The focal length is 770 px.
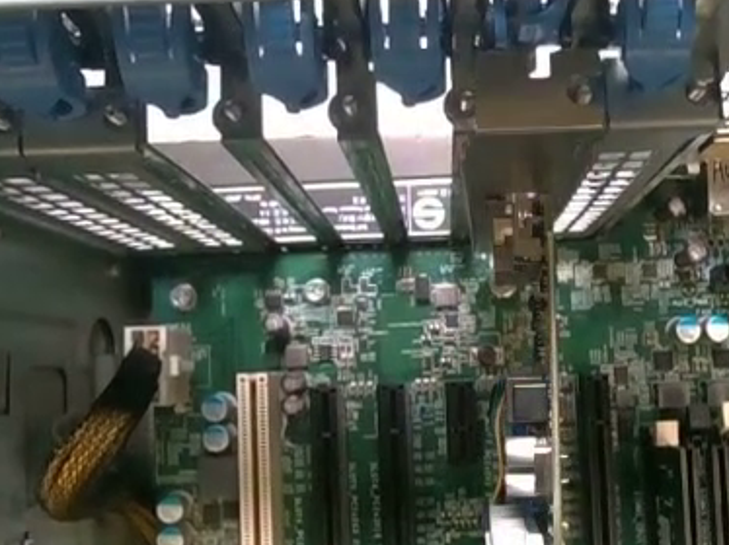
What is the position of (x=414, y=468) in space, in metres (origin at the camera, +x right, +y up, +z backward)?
(0.015, -0.060, -0.233)

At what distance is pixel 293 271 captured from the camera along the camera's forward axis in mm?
246

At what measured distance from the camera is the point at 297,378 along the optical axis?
23.5cm

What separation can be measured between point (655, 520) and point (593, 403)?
4.1 centimetres

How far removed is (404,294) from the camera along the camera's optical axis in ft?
0.790

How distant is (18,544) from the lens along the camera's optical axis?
0.184 m

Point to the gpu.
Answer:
(525,452)

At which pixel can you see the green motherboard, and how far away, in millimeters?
[425,353], 238 millimeters

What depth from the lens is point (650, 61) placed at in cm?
12.0

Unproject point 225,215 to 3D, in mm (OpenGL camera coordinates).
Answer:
(-34, 14, -199)

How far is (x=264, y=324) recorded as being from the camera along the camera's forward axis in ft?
0.797

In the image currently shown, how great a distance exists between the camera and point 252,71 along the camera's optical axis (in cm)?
12.7

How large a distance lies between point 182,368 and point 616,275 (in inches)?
5.32

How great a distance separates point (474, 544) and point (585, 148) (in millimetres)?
137

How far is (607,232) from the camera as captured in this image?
0.768 ft

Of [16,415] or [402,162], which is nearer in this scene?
[402,162]

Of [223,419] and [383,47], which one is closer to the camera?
[383,47]

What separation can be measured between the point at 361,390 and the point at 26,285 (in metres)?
0.097
